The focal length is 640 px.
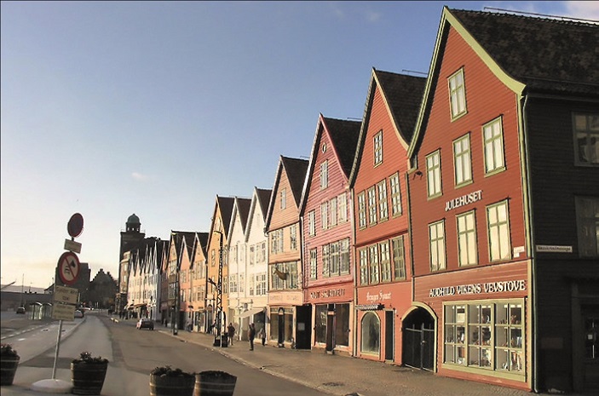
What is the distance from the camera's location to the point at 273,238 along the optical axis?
164 feet

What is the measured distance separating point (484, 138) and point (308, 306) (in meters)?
23.7

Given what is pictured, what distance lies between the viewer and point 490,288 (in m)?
21.1

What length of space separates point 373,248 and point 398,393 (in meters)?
14.2

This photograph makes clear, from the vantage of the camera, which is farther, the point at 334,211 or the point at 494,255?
the point at 334,211

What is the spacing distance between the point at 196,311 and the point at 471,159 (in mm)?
59038

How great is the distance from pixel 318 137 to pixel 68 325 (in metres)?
44.7

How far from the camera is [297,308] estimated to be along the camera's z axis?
43531mm

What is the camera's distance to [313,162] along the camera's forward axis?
42.2 meters

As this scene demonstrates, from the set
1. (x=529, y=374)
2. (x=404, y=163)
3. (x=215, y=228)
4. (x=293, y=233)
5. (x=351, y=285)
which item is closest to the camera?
(x=529, y=374)

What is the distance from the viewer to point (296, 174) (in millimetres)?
47719

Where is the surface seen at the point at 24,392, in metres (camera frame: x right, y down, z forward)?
(-5.84, 4.12, 13.52)

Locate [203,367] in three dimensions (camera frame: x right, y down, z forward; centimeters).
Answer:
(-413, 728, 2734)

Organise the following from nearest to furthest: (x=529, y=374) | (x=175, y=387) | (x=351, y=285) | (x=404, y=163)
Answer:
(x=175, y=387) < (x=529, y=374) < (x=404, y=163) < (x=351, y=285)

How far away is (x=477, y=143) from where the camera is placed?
22.4 meters

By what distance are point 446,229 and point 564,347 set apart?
6759 millimetres

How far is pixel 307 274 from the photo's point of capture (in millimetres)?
42562

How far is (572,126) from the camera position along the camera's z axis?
65.5 feet

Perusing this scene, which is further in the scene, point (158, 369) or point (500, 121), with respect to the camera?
point (500, 121)

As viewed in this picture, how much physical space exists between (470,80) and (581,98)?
4228 mm

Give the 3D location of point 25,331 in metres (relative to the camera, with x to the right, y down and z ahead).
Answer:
(-22.36, 10.94, 52.06)

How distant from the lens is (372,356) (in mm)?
31344

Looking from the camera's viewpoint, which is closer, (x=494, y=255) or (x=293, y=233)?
(x=494, y=255)
